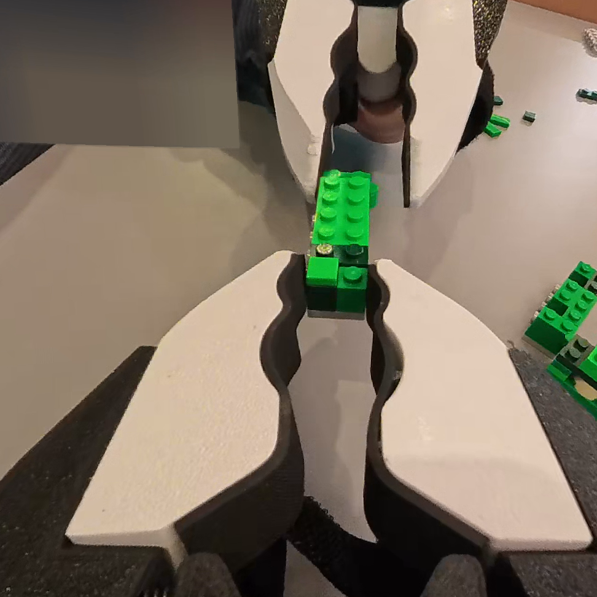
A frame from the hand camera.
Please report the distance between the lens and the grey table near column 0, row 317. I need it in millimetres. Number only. 195
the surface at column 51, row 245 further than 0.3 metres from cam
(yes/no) no
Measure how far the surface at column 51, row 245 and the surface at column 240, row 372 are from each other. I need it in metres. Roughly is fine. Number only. 0.17
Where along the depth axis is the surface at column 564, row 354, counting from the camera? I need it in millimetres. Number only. 183
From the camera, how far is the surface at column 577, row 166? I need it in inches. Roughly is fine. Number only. 12
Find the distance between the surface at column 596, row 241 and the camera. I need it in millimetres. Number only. 262
